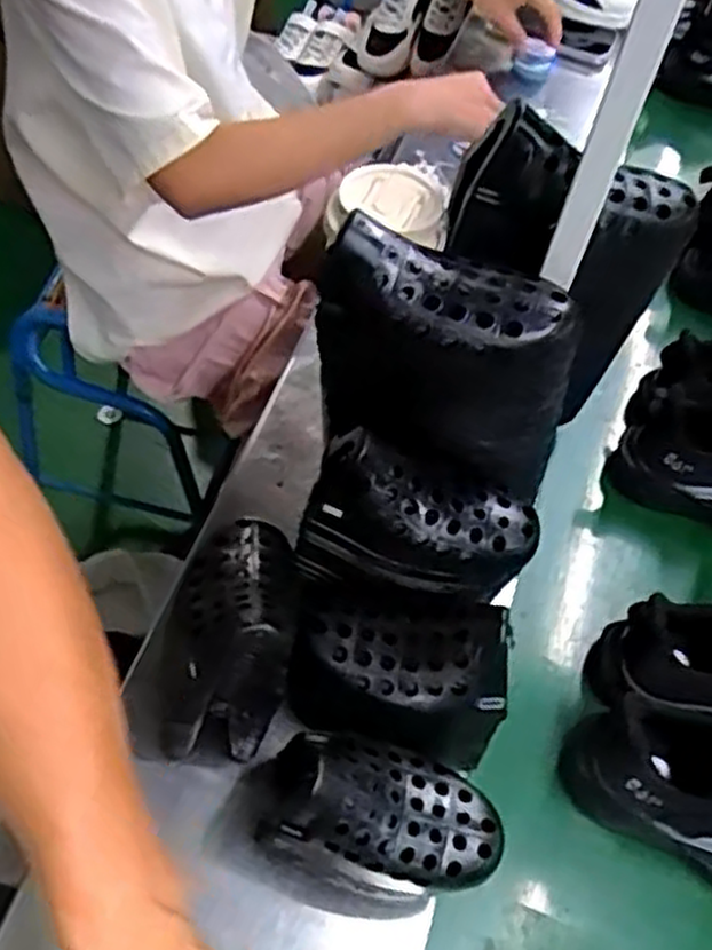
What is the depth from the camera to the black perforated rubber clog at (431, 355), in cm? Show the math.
Opposite edges: (315, 314), (563, 403)
Actual span parallel to the image plane ≈ 16.3 cm
Span in the image = √((563 - 315)² + (403 - 314)²) = 263 px
Focal length ≈ 880 px
Distance from the camera = focal length · actual span / span in the image = 880 · 16.3 / 263 = 54.5 cm
